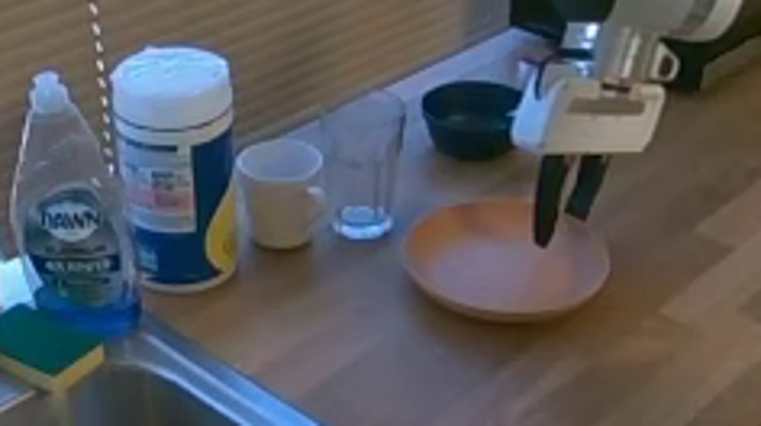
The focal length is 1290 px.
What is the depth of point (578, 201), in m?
1.27
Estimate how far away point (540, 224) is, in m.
1.24
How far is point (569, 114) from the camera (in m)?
1.18
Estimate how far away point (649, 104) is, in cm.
126.6
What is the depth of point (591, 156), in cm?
125.9
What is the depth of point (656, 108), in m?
1.27
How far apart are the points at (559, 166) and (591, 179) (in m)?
0.07
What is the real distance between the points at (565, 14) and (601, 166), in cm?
23.2
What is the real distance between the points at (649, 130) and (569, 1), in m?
0.27
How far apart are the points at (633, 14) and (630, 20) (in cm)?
0.9
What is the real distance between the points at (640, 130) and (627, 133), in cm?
2.2
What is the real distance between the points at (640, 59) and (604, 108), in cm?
6.1
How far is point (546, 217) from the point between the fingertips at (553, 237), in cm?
4.4
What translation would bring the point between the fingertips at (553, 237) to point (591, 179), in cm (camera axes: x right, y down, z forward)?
3.6, -5.7, -0.6
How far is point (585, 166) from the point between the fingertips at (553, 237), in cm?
7.6
